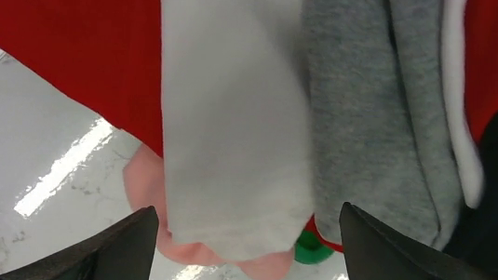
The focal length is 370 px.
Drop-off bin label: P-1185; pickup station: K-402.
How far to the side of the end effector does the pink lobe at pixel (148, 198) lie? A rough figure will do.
6cm to the left, approximately.

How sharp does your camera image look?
Slightly soft and grainy.

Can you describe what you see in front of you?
I see a pile of fabric-like items in light grey, darker grey, red, pink and black, with a bit of green showing near the bottom. They lie on a pale, shiny surface with bright streaks of reflected light. Two dark gripper fingers reach in from the bottom of the view.

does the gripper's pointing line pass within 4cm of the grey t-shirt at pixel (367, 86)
No

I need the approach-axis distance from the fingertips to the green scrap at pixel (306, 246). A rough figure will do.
Estimated 4cm.

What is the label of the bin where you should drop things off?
The drop-off bin label is P-1185.

